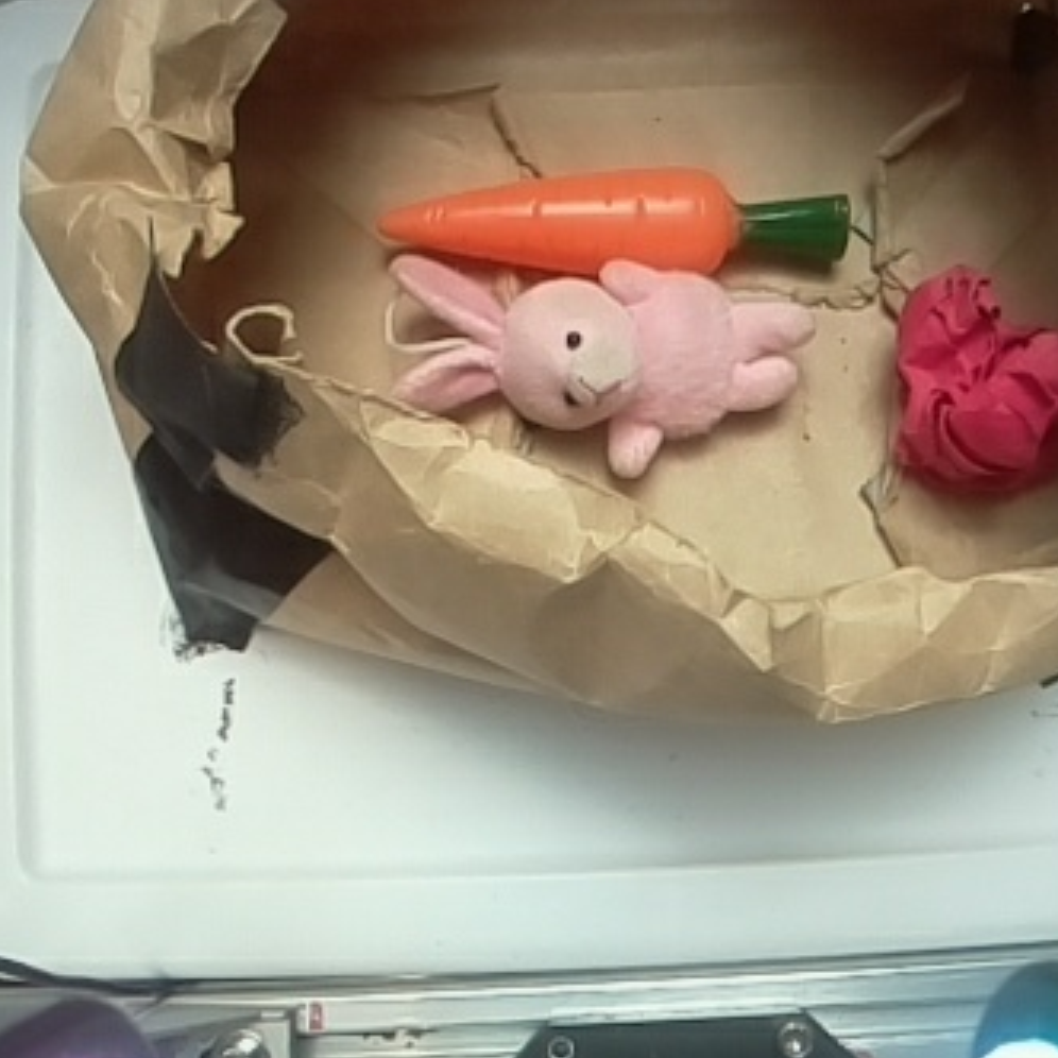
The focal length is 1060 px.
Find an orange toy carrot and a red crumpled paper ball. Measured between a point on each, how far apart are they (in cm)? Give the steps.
Orange toy carrot: pixel (578, 218), depth ≈ 29.1 cm
Red crumpled paper ball: pixel (983, 380), depth ≈ 27.3 cm
Offset in the image plane ≈ 11.7 cm
Depth offset = 29.1 - 27.3 = 1.8 cm
Straight-line distance = sqrt(offset in the image plane^2 + depth offset^2) = sqrt(11.7^2 + 1.8^2) = 11.8 cm
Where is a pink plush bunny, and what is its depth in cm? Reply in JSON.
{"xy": [600, 348], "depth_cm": 28.0}
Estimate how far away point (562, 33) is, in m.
0.32
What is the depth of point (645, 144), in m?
0.32
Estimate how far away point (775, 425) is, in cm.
30.9
